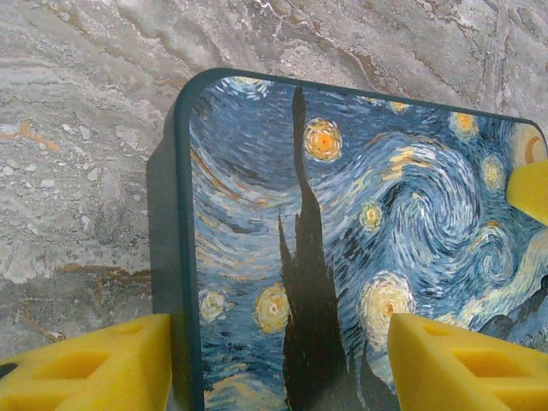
In the left-right direction, the starry night painting is displaced from the claw by 19 mm to the right.
The axial distance from the jaws to the starry night painting is 19 mm.
